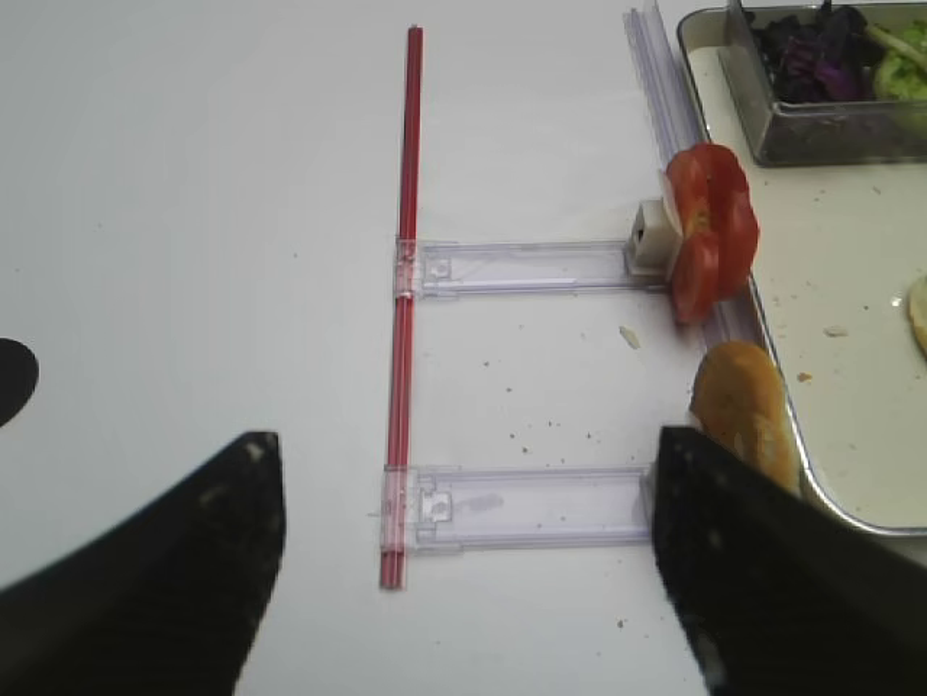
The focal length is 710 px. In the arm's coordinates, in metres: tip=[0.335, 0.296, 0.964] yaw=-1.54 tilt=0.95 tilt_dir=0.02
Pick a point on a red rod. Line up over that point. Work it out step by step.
Red rod: pixel (397, 442)
Where the gripper would land: (461, 658)
Gap right in the picture ≈ -0.030 m
Gap up in the picture ≈ 0.097 m
Picture right, in the arm's axes = (cos(yaw), sin(yaw)) = (cos(-1.54), sin(-1.54)) = (0.031, -1.000)
Picture up, in the arm's axes = (-sin(yaw), cos(yaw)) = (1.000, 0.031)
Move = gap right × picture right + gap up × picture up = -0.030 × (0.031, -1.000) + 0.097 × (1.000, 0.031) = (0.096, 0.033) m
Target = tip + move = (0.335, 0.296) + (0.096, 0.033) = (0.431, 0.329) m
Length of the move = √(0.096² + 0.033²) = 0.102 m
Lined up before the move (within 0.02 m)? 0.102 ≥ 0.02, so no
